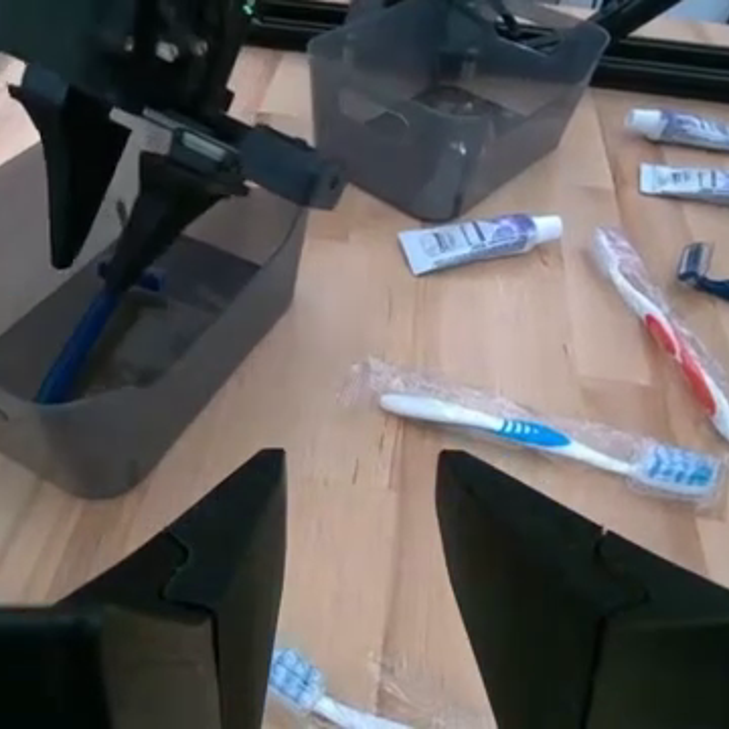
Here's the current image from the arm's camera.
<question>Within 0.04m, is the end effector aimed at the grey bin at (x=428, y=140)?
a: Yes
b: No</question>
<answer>b: No</answer>
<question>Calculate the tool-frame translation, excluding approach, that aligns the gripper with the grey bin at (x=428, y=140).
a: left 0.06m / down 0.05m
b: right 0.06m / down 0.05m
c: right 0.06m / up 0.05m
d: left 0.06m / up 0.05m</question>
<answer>c: right 0.06m / up 0.05m</answer>
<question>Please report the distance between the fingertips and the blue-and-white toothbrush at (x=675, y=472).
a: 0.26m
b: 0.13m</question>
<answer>a: 0.26m</answer>
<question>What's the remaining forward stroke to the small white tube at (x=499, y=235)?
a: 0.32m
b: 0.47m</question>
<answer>a: 0.32m</answer>
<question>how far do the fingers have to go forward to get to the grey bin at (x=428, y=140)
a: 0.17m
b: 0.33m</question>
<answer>b: 0.33m</answer>
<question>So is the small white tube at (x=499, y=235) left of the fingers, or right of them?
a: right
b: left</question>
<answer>a: right</answer>
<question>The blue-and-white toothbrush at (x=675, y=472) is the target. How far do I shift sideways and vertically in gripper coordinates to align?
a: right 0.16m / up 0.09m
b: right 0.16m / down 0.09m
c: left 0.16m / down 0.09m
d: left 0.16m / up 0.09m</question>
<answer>b: right 0.16m / down 0.09m</answer>
